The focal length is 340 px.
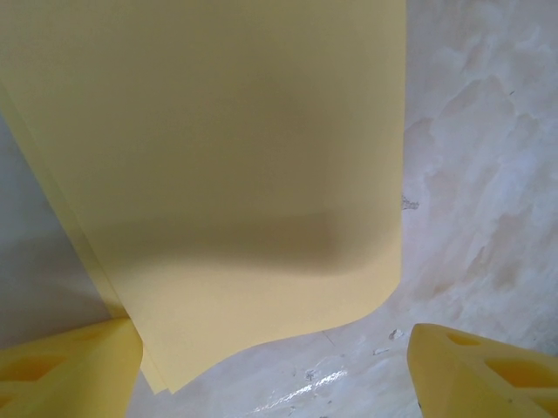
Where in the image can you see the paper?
(227, 166)

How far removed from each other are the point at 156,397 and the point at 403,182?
0.355 ft

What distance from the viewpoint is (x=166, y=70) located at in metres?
0.071

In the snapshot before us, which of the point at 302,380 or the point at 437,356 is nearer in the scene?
the point at 437,356

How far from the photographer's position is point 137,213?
0.264 ft

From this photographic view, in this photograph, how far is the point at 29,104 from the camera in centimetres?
6.3

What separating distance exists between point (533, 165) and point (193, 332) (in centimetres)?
16.7

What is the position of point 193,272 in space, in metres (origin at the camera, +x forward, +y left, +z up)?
(0.094, 0.022, -0.016)

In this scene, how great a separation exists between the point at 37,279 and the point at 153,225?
0.028m

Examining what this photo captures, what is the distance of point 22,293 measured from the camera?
2.98 inches

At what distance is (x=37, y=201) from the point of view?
70mm

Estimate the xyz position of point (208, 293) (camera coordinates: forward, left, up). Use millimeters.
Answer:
(99, 19, -24)

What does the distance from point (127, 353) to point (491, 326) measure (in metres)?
0.221

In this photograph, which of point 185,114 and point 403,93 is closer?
point 185,114

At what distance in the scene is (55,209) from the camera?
72mm

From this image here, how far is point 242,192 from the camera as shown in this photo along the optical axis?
0.091 m

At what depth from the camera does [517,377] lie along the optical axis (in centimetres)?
7.1

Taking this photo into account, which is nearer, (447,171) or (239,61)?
(239,61)
